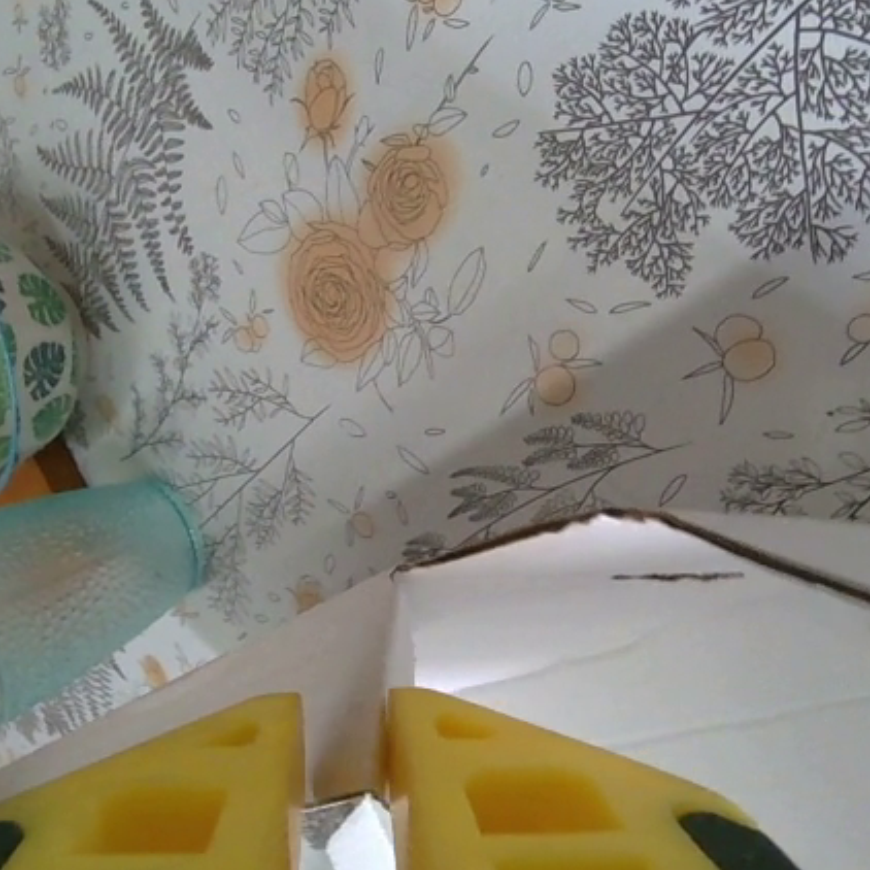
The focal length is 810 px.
Ignoring the half of the frame that the teal cup is missing from, which half remains to look at, right or left? Return JSON.
Answer: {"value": "left"}
In photo terms, if a rope tied to the teal cup is pulled rightwards, does the teal cup move toward the centre or away from the centre? Return JSON.
Answer: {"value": "toward the centre"}
